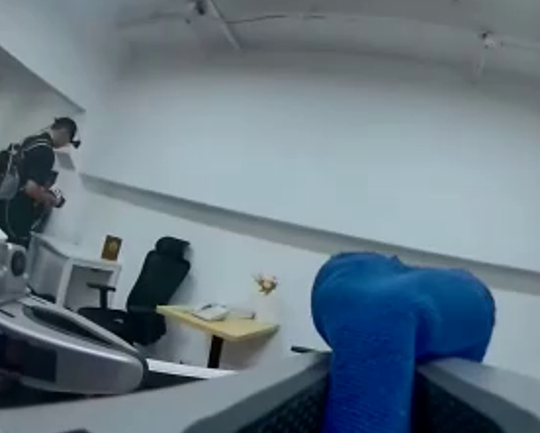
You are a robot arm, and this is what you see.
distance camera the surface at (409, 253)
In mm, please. 1868 mm
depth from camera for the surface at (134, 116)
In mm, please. 3275 mm
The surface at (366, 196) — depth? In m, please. 2.037 m
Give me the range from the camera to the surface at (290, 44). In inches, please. 103.2 in
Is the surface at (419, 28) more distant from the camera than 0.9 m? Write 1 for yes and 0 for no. 1
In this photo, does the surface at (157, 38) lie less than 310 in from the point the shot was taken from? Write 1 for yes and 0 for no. 1
